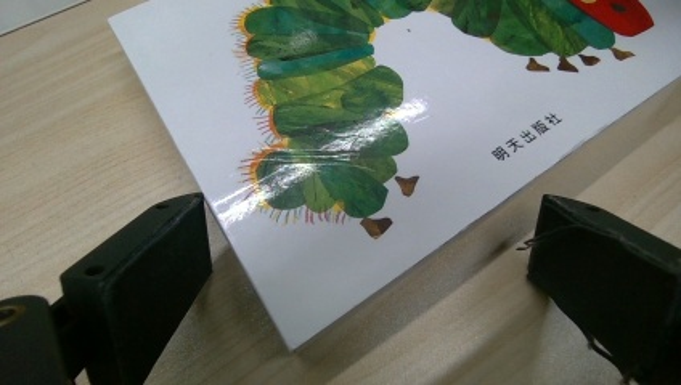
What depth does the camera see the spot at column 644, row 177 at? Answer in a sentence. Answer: It's roughly 4.3 inches from the lens.
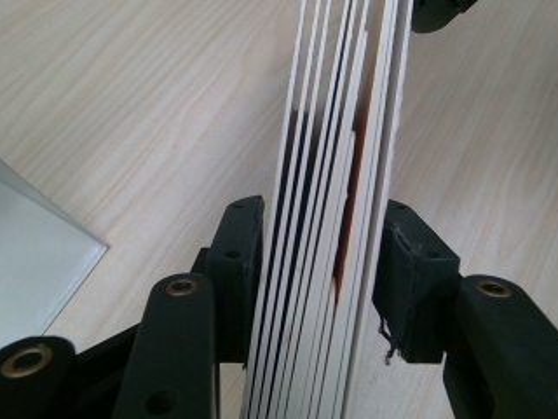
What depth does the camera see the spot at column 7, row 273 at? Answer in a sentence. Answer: It's roughly 7.7 inches from the lens.
